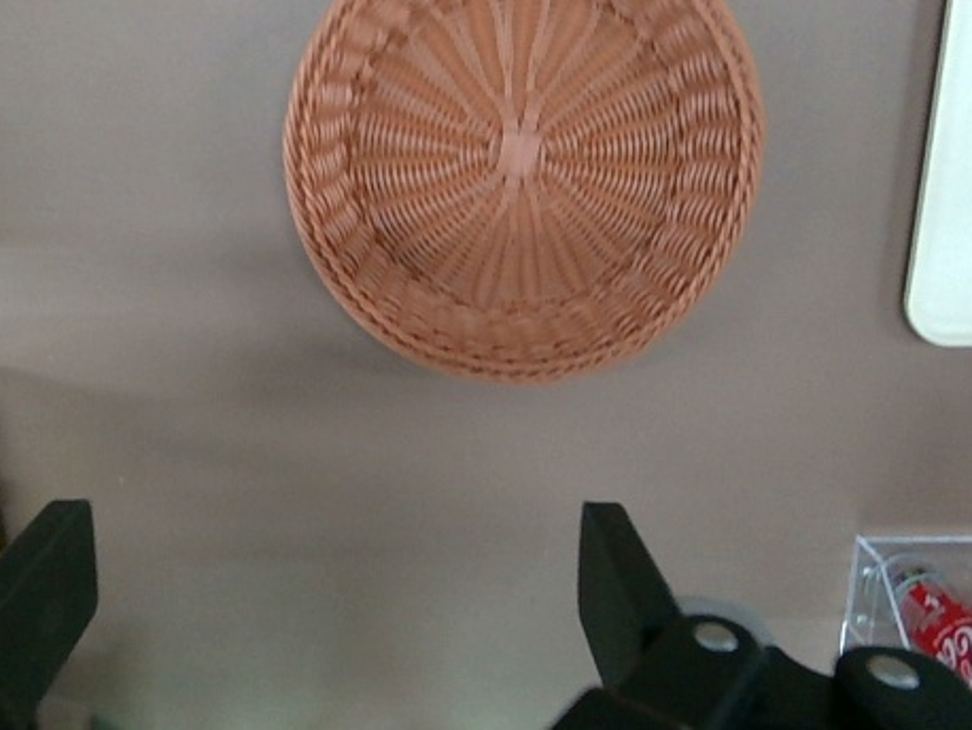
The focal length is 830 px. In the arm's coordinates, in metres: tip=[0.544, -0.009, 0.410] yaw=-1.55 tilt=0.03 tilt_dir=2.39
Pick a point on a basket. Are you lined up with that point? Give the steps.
Basket: at (523, 143)
Spot straight below the gripper: (394, 219)
Gap right in the picture ≈ 0.085 m
Gap up in the picture ≈ 0.050 m
Picture right, in the arm's axes = (cos(yaw), sin(yaw)) = (cos(-1.55), sin(-1.55)) = (0.021, -1.000)
Picture up, in the arm's axes = (-sin(yaw), cos(yaw)) = (1.000, 0.021)
Move = gap right × picture right + gap up × picture up = 0.085 × (0.021, -1.000) + 0.050 × (1.000, 0.021) = (0.052, -0.084) m
New position = tip + move = (0.544, -0.009) + (0.052, -0.084) = (0.596, -0.093) m
Distance to move = √(0.052² + (-0.084)²) = 0.099 m
Lined up (within 0.02 m)? 0.099 ≥ 0.02, so no
